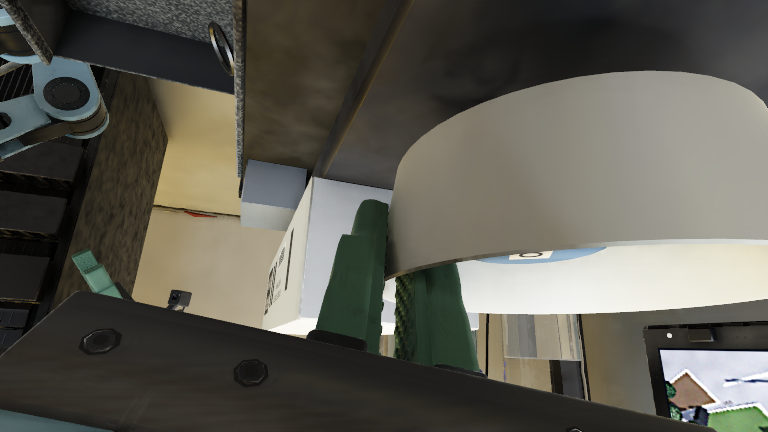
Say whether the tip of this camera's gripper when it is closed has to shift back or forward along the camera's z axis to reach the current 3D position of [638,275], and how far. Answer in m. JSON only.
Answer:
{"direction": "forward", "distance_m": 0.031}

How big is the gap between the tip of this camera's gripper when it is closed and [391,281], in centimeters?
2.5

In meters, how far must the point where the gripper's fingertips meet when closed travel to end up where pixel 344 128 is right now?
0.074

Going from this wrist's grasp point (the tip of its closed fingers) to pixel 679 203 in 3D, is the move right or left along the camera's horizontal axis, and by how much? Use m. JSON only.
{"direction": "right", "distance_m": 0.055}

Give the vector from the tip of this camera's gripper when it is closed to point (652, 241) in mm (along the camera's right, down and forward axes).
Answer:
(48, 0, -76)

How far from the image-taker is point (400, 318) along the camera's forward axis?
112 mm

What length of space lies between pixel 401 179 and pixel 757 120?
0.304 ft

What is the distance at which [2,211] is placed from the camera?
0.879 metres

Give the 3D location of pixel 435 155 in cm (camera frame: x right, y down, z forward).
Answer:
(1.5, -1.8, 11.6)

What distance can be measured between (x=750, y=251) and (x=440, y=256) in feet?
0.412

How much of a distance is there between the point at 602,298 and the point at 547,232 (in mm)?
136

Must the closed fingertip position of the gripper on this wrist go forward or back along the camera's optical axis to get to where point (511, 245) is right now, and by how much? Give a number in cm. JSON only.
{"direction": "back", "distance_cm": 6.6}

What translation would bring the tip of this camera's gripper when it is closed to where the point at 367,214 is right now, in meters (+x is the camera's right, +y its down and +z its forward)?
(-0.009, -0.005, -0.018)

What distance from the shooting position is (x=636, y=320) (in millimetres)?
690

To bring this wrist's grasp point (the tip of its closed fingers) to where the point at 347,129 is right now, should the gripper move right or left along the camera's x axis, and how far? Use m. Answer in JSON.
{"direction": "left", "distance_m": 0.022}

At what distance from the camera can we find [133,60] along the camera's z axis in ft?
1.758

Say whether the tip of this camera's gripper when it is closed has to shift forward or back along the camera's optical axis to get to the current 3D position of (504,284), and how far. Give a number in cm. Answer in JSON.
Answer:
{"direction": "forward", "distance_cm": 5.4}

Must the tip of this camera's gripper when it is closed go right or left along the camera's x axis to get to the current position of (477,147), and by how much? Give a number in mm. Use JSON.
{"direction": "right", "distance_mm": 21}

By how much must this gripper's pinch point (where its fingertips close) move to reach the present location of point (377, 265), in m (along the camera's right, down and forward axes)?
(-0.005, 0.009, -0.042)

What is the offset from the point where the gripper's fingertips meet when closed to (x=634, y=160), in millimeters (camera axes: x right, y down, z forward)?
(50, -17, -67)
